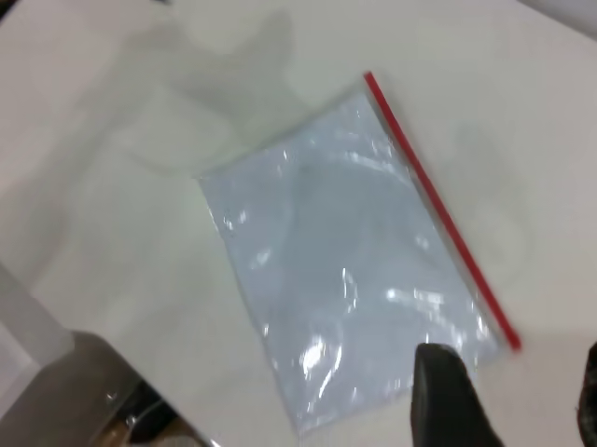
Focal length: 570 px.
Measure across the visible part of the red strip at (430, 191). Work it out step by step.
Actual size ≈ 32.7 cm
Endpoints: (364, 73), (519, 349)
Apparent size = sqrt((519 - 364)^2 + (349 - 73)^2) = 317 px
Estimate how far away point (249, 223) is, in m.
0.631
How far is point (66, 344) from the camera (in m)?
0.668
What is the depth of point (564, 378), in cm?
50.9
